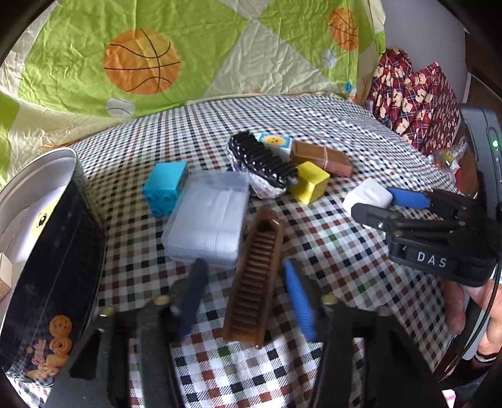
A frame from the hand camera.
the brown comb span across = 2.5 centimetres
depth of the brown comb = 11.3 centimetres
